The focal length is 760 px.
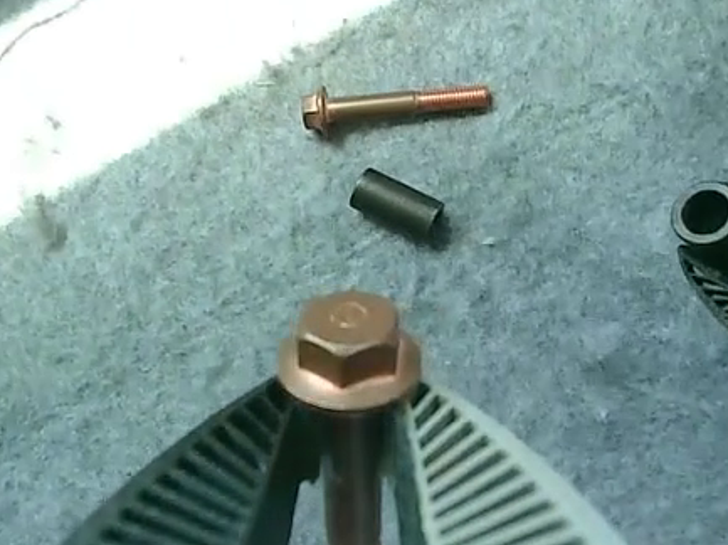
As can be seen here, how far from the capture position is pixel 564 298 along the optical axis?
0.975ft

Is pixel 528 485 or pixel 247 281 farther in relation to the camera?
pixel 247 281

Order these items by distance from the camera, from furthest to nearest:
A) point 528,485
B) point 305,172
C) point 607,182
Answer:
point 305,172 > point 607,182 > point 528,485

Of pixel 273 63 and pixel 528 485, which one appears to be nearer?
pixel 528 485

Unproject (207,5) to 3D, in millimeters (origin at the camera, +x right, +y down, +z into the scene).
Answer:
(-69, -118, 334)

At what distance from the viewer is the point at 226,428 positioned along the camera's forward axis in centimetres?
10.9

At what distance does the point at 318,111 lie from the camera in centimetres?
30.3

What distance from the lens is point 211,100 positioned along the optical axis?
33.1 centimetres

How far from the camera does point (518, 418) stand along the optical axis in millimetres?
297

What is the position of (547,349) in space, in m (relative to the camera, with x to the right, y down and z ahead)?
(0.072, 0.030, 0.297)

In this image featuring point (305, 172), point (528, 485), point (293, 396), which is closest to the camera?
point (528, 485)

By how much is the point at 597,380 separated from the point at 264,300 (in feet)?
0.45

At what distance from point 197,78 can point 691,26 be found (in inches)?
8.09

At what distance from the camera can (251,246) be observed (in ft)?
1.06

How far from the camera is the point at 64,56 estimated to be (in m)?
0.35

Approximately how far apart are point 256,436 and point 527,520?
4.0 centimetres

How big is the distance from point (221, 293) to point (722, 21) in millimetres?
229

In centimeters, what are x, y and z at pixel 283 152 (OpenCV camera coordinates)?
(-3.4, -5.1, 32.3)

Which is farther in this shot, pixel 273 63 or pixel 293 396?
pixel 273 63

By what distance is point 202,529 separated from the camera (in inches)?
3.57

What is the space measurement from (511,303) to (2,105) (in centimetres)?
24.7

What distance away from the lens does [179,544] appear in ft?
0.29

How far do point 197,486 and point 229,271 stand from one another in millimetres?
231
